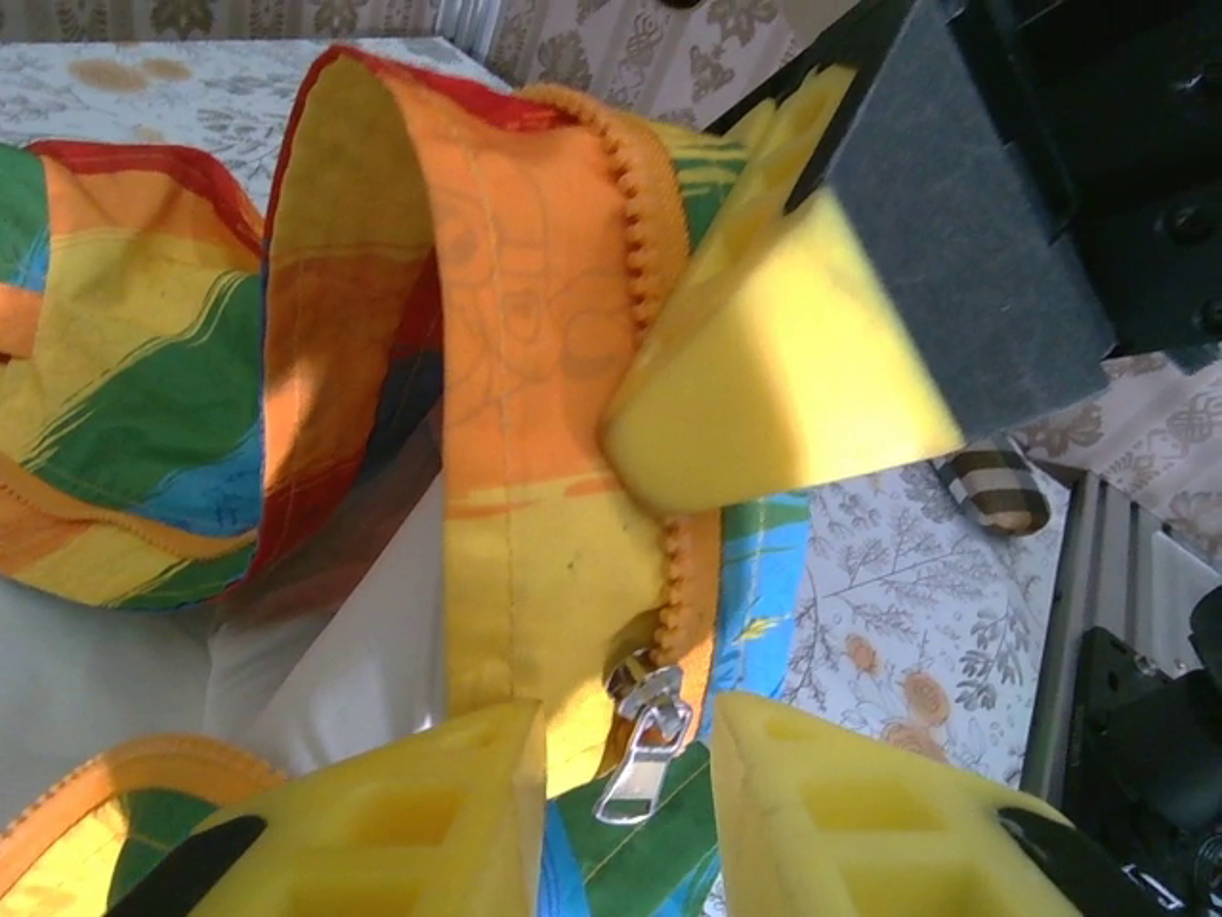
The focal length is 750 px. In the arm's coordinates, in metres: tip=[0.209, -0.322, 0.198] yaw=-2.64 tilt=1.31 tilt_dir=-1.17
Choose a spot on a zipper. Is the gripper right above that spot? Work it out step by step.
Zipper: at (642, 688)
Spot straight below the gripper: (593, 780)
Offset right in the picture: about 0.003 m
Offset up in the picture: about 0.009 m
Picture right, in the arm's axes = (cos(yaw), sin(yaw)) = (cos(-2.64), sin(-2.64)) = (-0.877, -0.481)
Picture up, in the arm's axes = (-sin(yaw), cos(yaw)) = (0.481, -0.877)
Move = offset right * picture right + offset up * picture up = 0.003 * (-0.877, -0.481) + 0.009 * (0.481, -0.877) = (0.002, -0.009) m
Goal = tip + move = (0.209, -0.322) + (0.002, -0.009) = (0.211, -0.331) m
Length of the move = sqrt(0.002^2 + (-0.009)^2) = 0.009 m
Lined up (within 0.02 m)? 0.009 < 0.02, so yes
